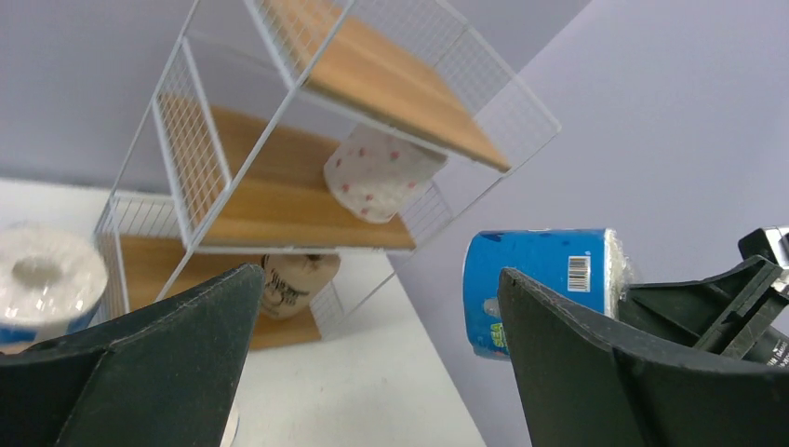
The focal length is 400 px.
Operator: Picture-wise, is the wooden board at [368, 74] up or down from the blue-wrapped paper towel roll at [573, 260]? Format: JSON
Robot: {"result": "up"}
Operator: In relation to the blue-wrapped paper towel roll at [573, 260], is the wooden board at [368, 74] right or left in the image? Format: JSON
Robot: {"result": "left"}
